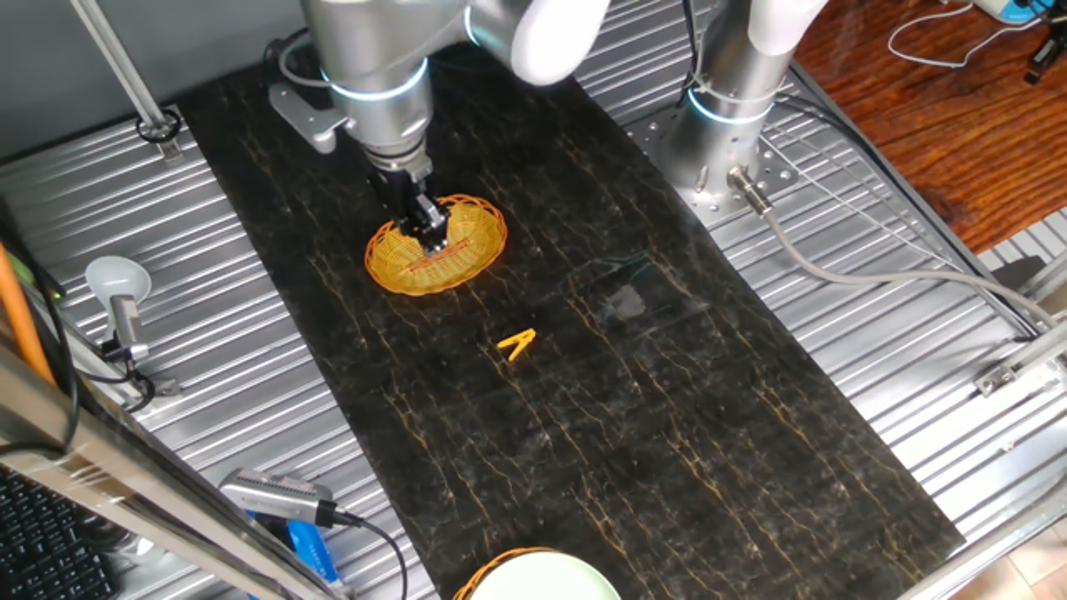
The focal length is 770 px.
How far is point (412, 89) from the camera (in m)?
0.732
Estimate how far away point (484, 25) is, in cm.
66.6
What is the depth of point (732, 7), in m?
0.938
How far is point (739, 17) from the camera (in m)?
0.936
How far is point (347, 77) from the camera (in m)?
0.691
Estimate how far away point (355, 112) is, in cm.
73.4
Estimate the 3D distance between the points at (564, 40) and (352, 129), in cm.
23.9
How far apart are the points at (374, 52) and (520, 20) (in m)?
0.131
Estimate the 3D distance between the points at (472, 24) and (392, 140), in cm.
15.2
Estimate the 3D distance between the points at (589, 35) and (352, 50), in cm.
20.6
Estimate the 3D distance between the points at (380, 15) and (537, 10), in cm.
13.0
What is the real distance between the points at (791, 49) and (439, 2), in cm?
52.6
